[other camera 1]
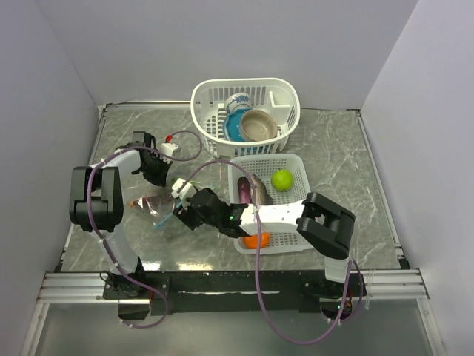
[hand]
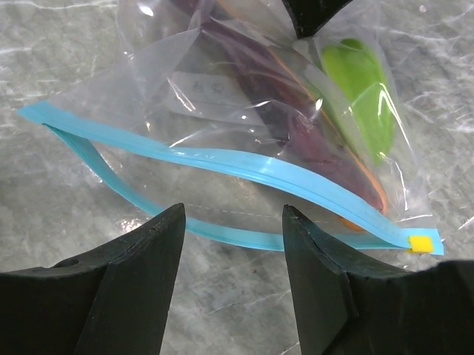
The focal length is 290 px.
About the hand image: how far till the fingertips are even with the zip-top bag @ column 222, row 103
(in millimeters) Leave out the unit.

105

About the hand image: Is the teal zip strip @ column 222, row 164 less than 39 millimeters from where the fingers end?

Yes.

